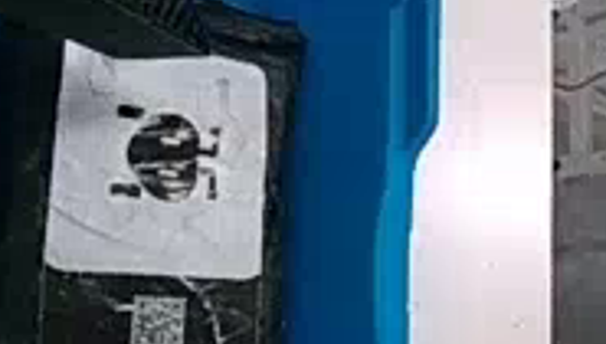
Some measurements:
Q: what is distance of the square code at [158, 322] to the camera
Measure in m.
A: I'd say 0.203m.
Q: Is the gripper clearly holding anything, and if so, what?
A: Nothing is clearly being held
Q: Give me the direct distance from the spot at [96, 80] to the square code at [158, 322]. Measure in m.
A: Roughly 0.068m in a straight line.
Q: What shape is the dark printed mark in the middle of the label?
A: The mark is roughly round.
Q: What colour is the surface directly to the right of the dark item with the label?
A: Blue
